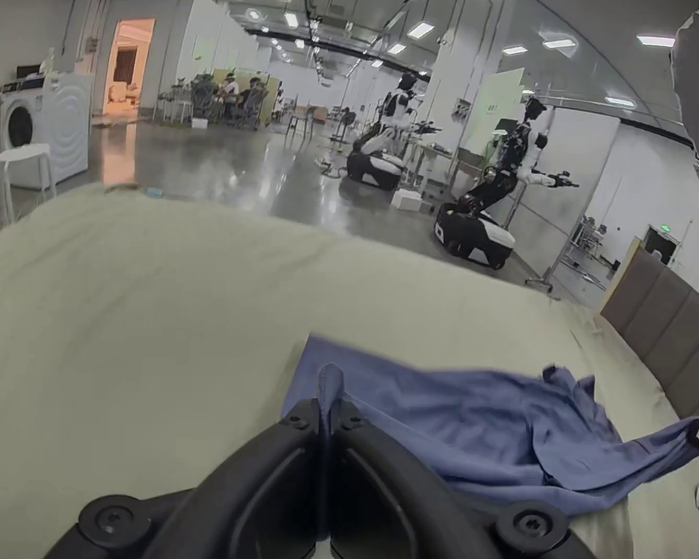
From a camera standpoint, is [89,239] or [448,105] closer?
[89,239]

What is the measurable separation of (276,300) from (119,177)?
94.99 inches

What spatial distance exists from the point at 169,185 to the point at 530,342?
2.480m

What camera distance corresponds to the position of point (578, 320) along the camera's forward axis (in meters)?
0.846

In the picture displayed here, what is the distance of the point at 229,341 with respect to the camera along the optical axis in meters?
0.355

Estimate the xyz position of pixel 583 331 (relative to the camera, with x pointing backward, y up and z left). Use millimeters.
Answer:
(-785, -172, -784)

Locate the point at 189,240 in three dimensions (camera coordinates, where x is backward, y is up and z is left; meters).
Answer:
(-0.525, 0.076, 0.315)

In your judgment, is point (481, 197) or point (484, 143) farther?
point (484, 143)

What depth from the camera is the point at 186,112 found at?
458.3cm

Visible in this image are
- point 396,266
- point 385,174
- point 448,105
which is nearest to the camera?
point 396,266

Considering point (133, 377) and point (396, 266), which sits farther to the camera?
point (396, 266)

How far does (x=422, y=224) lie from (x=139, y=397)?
116.60 inches

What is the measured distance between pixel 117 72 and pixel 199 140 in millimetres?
4196

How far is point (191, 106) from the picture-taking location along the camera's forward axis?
4.559 metres

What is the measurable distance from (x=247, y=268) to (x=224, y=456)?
0.349 m

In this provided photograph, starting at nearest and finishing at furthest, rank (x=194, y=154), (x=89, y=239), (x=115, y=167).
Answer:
(x=89, y=239)
(x=115, y=167)
(x=194, y=154)

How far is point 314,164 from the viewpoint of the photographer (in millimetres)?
4039

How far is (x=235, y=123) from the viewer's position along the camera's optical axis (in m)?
5.446

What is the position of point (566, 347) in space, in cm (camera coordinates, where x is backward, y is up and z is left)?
(-64.5, -18.0, -58.1)

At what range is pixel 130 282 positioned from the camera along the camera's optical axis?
0.371 metres

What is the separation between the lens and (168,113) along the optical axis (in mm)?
4537

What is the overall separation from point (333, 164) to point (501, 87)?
258.8 centimetres

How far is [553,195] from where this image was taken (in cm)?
250.0
